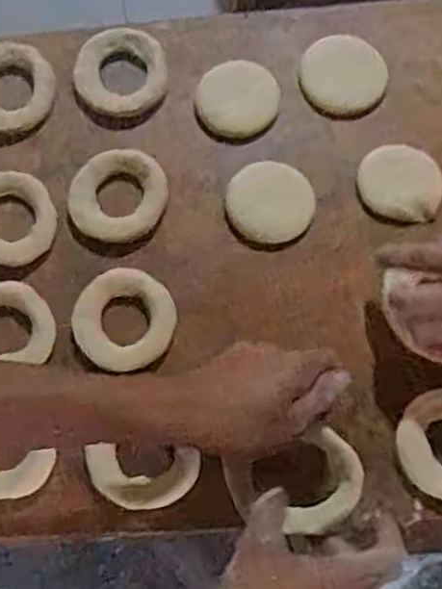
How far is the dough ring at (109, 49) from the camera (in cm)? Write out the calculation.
Endpoints: (73, 72), (168, 72)
Physical span ~ 7.7 cm
Span in the image = 168 - 73 = 95 px
Focal length ~ 740 px
Distance from the camera = focal length * physical span / span in the image = 740 * 7.7 / 95 = 60.0 cm
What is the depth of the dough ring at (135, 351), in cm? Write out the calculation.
Endpoints: (70, 320), (177, 320)
Physical span ~ 7.9 cm
Span in the image = 177 - 70 = 107 px
Distance from the camera = focal length * physical span / span in the image = 740 * 7.9 / 107 = 54.6 cm
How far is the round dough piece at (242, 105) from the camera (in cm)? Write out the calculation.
Endpoints: (193, 100), (280, 100)
Physical span ~ 7.0 cm
Span in the image = 280 - 193 = 87 px
Distance from the camera = focal length * physical span / span in the image = 740 * 7.0 / 87 = 59.5 cm
